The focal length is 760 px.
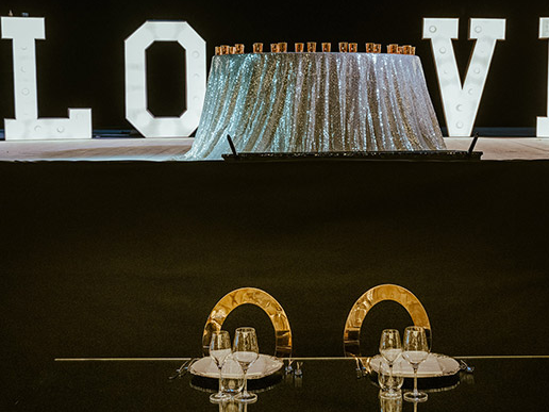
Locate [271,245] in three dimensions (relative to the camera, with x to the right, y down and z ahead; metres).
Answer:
(-0.01, 0.15, 2.81)

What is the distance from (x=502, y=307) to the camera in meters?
2.76

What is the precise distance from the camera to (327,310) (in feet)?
9.11

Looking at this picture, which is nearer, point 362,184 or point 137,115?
point 362,184

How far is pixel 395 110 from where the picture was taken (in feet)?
13.2

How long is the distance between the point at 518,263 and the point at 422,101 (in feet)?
5.34

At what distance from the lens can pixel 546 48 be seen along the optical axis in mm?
6410

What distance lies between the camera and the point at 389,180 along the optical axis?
276cm

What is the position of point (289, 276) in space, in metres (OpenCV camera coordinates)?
(0.06, 0.26, 2.80)

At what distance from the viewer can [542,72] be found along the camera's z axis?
6436 mm

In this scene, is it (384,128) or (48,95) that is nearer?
(384,128)

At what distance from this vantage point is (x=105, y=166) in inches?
112

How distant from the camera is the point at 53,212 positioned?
2.87 metres

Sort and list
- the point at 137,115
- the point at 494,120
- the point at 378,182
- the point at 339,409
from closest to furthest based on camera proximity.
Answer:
the point at 339,409, the point at 378,182, the point at 137,115, the point at 494,120

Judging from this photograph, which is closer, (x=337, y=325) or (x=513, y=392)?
(x=513, y=392)

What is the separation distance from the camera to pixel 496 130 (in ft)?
20.2

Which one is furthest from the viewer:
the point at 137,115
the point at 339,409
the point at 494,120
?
the point at 494,120

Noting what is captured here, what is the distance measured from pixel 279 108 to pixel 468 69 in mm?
1825

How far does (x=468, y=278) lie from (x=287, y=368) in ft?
3.40

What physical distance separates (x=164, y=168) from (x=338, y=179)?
2.10ft

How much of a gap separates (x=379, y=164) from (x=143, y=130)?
2.87 metres

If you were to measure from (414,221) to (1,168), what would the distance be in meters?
1.55

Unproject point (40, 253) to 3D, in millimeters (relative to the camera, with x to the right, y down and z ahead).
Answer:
(-857, 175, 2850)
